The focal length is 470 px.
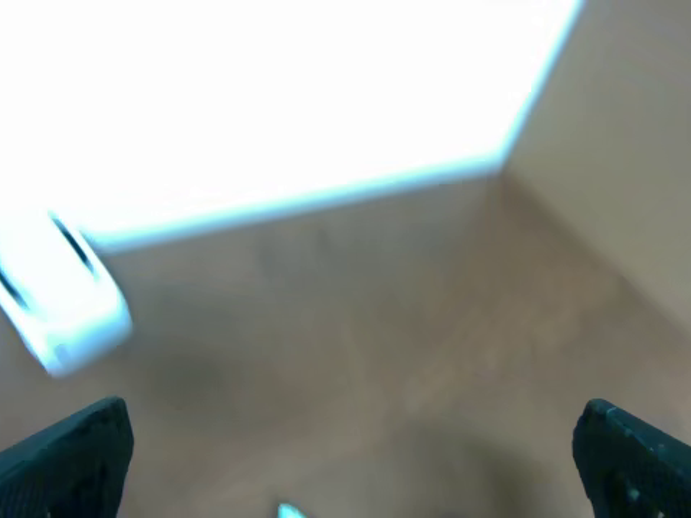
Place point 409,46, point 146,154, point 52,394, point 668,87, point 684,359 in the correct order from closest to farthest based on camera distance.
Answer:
1. point 52,394
2. point 146,154
3. point 409,46
4. point 668,87
5. point 684,359

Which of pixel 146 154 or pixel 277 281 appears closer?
pixel 146 154

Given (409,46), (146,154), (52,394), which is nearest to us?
(52,394)

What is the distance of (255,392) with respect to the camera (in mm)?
493

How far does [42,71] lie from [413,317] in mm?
474

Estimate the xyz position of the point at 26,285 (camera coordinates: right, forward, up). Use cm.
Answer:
(-29.5, 43.1, -2.5)

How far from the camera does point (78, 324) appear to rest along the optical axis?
0.434 meters

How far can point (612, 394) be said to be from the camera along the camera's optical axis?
60.2 cm

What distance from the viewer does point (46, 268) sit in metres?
0.445

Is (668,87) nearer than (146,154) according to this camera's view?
No

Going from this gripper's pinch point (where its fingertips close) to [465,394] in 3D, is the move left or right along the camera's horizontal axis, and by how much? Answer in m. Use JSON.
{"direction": "right", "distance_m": 0.142}

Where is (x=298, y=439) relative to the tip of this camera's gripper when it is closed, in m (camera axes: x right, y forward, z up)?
(-0.047, 0.374, -0.148)

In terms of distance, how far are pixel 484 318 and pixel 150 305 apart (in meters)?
0.430

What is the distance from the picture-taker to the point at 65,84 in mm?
408

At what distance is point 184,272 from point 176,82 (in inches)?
8.99

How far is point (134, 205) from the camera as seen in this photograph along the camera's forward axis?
20.86 inches

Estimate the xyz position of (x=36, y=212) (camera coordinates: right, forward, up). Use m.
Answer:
(-0.315, 0.476, 0.048)

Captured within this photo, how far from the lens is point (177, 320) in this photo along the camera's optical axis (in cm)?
53.1

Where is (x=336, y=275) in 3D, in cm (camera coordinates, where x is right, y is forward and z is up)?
(-1.2, 63.6, -2.3)

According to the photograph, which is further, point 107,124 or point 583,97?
point 583,97

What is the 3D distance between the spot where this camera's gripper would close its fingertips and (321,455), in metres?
0.401

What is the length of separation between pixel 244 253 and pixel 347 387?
0.228 metres

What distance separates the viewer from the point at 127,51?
0.415 meters

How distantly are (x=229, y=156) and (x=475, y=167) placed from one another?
47.7 centimetres

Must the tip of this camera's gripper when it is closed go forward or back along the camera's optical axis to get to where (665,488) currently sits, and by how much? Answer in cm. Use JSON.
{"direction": "back", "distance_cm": 2.7}

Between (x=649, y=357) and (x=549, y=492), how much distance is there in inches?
12.06

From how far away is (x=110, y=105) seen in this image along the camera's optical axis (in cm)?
44.0
